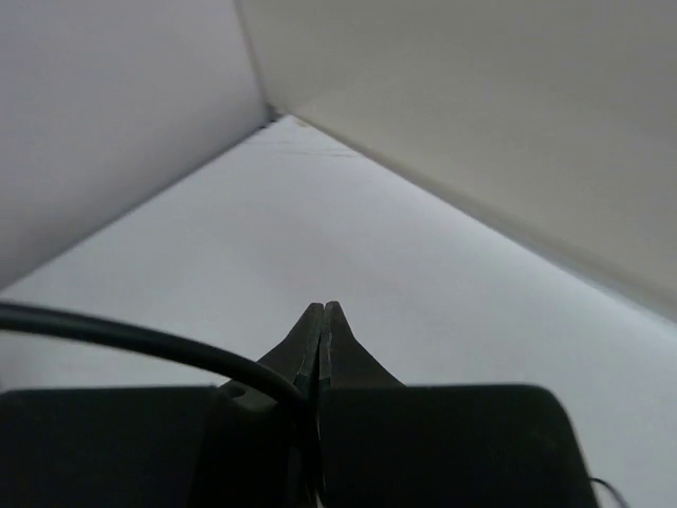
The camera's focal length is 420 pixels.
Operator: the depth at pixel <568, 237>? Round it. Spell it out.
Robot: Twenty-three inches.
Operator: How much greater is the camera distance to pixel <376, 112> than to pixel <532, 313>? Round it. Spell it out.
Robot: Seven inches.
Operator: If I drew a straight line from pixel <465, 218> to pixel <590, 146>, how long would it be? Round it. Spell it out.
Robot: Nine inches.
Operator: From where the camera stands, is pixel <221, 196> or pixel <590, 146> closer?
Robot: Pixel <590, 146>.
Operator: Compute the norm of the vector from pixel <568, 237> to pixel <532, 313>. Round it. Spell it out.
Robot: Five inches.
